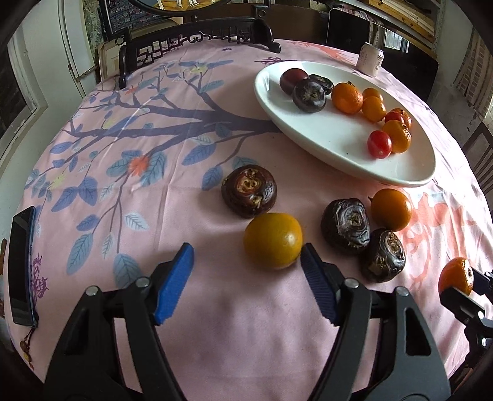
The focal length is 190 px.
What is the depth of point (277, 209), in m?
0.144
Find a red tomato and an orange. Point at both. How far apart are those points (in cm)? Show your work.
Red tomato: pixel (379, 139), depth: about 15.2 cm
Orange: pixel (273, 237), depth: about 10.2 cm
Difference in the image plane: about 14.4 cm
Depth difference = 15.2 - 10.2 = 5.0 cm
Distance = sqrt(difference in the image plane^2 + depth difference^2) = sqrt(14.4^2 + 5.0^2) = 15.2 cm
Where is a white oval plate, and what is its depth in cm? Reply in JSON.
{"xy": [334, 137], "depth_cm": 18.2}
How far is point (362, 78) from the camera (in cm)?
23.8
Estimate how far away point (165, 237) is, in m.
0.129
